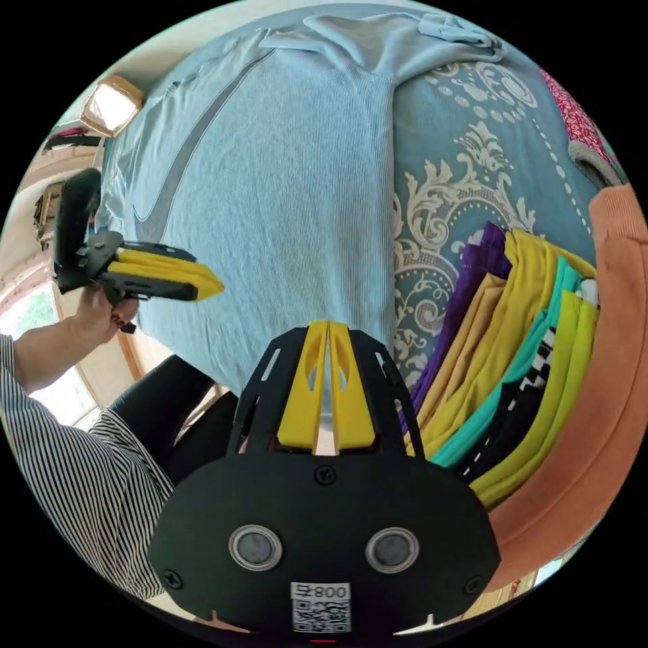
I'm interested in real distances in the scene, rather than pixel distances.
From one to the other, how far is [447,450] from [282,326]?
0.939ft

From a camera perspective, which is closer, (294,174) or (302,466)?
(302,466)

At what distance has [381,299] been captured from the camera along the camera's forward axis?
22.7 cm

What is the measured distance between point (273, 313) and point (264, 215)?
147 millimetres

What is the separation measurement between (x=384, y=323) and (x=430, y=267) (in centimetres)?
9.2

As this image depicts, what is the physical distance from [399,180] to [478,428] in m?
0.288

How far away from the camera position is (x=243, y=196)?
0.229 metres

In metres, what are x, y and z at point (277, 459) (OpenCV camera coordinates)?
(-0.015, 0.039, 0.048)

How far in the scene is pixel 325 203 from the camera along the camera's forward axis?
0.205 metres

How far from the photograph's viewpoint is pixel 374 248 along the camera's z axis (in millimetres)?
208

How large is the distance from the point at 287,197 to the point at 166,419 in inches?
23.85

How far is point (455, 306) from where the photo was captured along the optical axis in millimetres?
187

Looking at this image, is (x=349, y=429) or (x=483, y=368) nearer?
(x=349, y=429)

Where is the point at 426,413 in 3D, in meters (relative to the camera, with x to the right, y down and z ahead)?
(0.147, 0.126, 0.242)

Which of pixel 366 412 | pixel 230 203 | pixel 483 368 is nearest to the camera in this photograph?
pixel 366 412

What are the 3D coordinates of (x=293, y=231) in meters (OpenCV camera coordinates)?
(-0.044, -0.129, 0.231)

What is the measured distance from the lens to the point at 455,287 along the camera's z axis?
7.23 inches

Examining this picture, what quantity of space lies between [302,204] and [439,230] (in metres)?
0.171

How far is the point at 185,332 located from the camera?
0.382 metres

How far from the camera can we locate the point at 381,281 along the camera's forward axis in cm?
21.9

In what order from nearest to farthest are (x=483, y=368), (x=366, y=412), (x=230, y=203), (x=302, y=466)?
(x=302, y=466) → (x=366, y=412) → (x=483, y=368) → (x=230, y=203)

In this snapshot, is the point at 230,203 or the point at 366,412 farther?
the point at 230,203

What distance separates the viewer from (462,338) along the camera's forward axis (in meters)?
0.193
